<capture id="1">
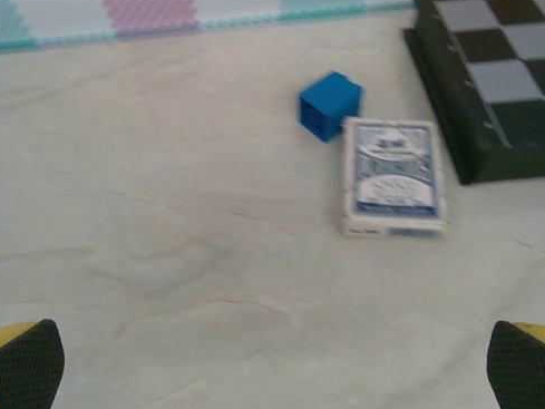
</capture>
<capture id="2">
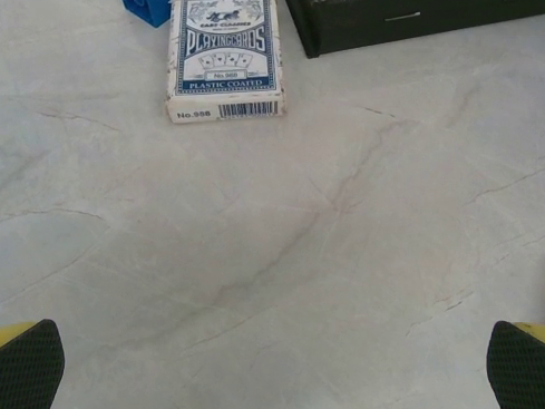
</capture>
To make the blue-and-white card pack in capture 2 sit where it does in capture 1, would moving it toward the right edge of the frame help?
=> yes
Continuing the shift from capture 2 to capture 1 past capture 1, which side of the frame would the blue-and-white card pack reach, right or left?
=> right
